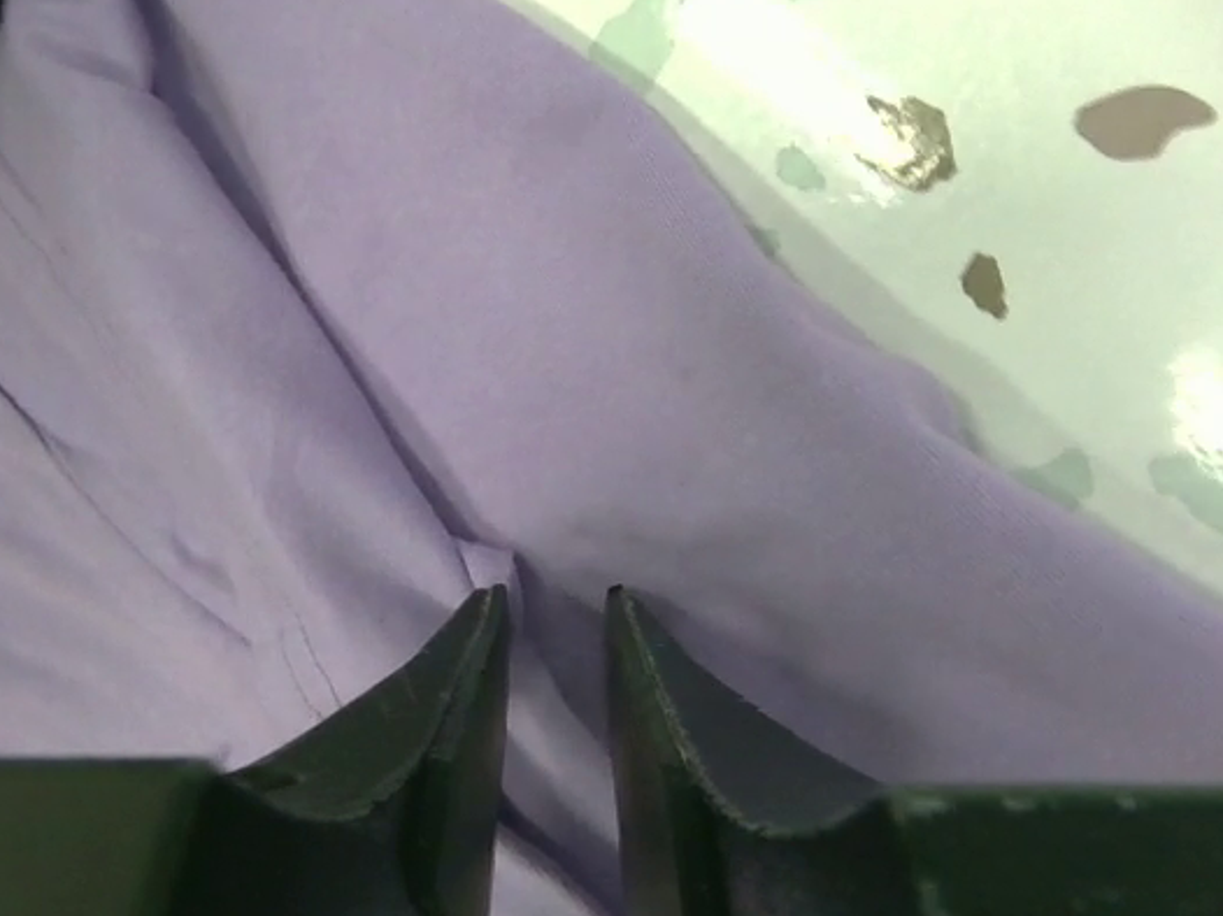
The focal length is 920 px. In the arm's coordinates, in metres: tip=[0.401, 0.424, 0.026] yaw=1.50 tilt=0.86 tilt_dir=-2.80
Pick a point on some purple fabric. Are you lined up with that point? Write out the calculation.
Purple fabric: at (261, 303)
Going straight down, the gripper lands at: (565, 607)
Offset right in the image: about -0.060 m
Offset up in the image: about 0.052 m
Image right, in the arm's axes = (cos(yaw), sin(yaw)) = (cos(1.50), sin(1.50)) = (0.071, 0.997)
Image up, in the arm's axes = (-sin(yaw), cos(yaw)) = (-0.997, 0.071)
Move = offset right * image right + offset up * image up = -0.060 * (0.071, 0.997) + 0.052 * (-0.997, 0.071) = (-0.056, -0.056) m
New position = tip + move = (0.401, 0.424) + (-0.056, -0.056) = (0.345, 0.368) m
Length of the move = sqrt((-0.056)^2 + (-0.056)^2) = 0.079 m
Lined up (within 0.02 m)? 0.079 >= 0.02, so no
